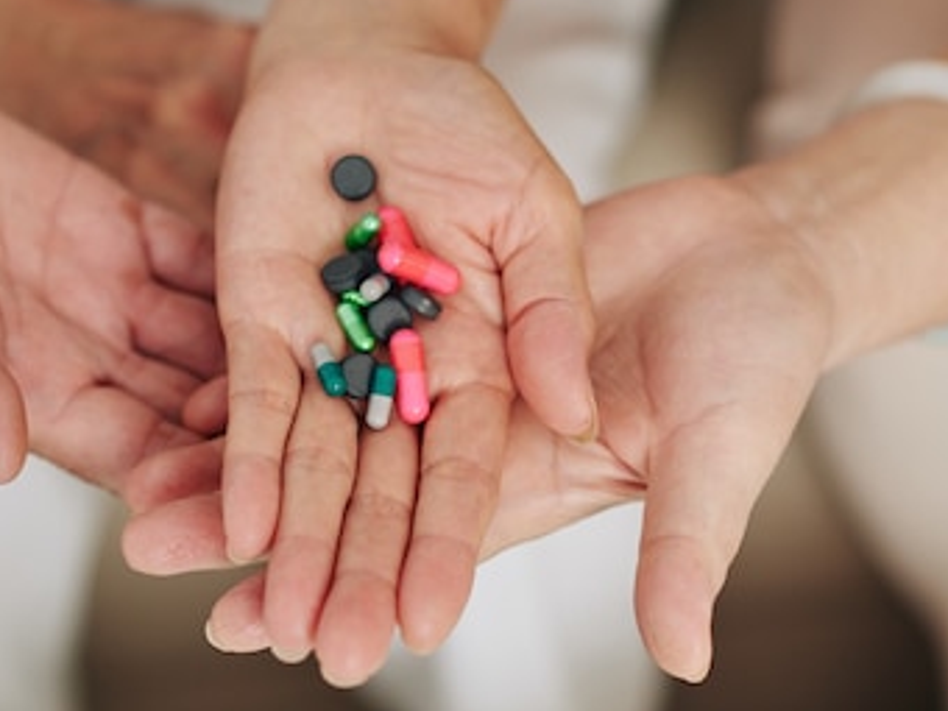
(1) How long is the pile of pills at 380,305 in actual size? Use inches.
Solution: 3.0
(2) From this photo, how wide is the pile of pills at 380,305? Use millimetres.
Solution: 35
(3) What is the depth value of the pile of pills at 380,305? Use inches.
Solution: 31.5
